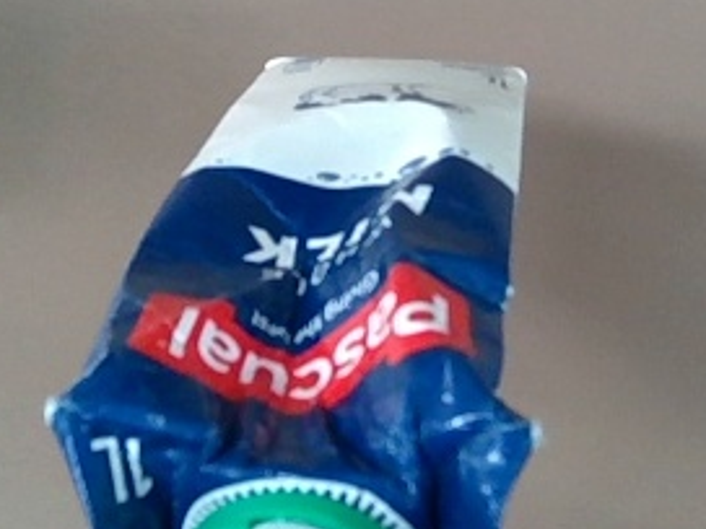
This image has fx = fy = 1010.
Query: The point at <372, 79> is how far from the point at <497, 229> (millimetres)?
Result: As the crow flies, the point at <497, 229> to the point at <372, 79> is 64 millimeters.
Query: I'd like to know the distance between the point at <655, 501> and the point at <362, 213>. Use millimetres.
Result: The segment joining the point at <655, 501> and the point at <362, 213> has a length of 429 millimeters.
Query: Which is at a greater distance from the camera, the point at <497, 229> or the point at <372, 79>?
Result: Of the point at <497, 229> and the point at <372, 79>, the more remote from the camera is the point at <372, 79>.
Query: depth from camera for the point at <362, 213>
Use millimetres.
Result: The camera is separated from the point at <362, 213> by 139 millimeters.
